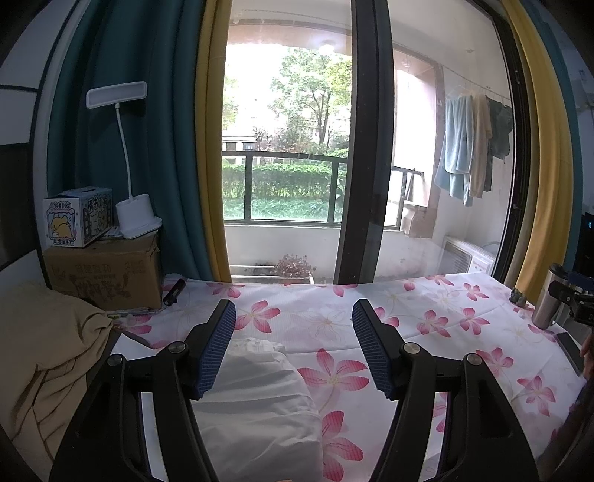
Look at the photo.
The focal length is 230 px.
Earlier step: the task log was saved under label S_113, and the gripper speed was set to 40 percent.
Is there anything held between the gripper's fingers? No, nothing is held.
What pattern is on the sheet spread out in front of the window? Pink flowers on white
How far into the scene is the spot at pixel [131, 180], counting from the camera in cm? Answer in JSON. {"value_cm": 42.9}
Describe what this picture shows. A two-fingered gripper is open over a flower-patterned cloth and a crumpled white cloth, in front of a window with a balcony and hanging laundry outside.
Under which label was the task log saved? The task log was saved under label S_113.
